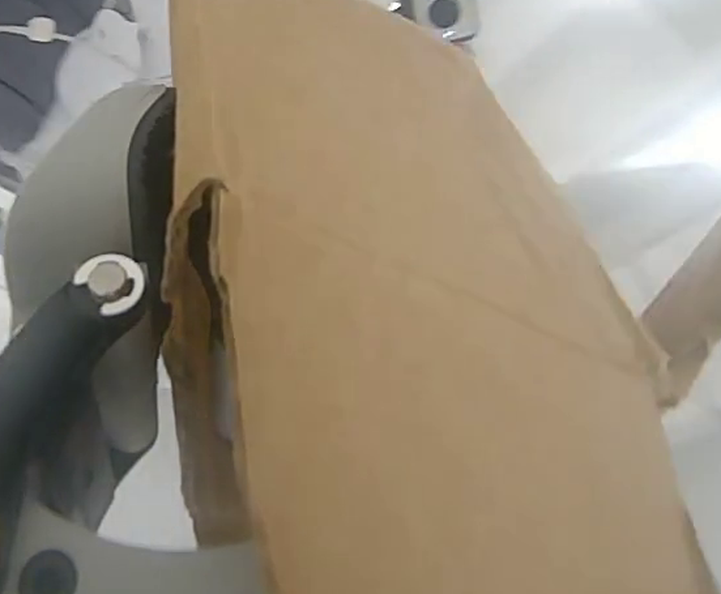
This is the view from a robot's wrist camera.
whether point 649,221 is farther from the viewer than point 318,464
Yes
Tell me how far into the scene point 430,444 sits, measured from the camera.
Approx. 7.4 centimetres
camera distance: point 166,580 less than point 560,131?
Yes
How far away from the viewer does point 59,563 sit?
Approx. 6.4 centimetres
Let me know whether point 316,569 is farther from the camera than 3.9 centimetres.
Yes
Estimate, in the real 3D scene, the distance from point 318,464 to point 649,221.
Approx. 572.5 centimetres
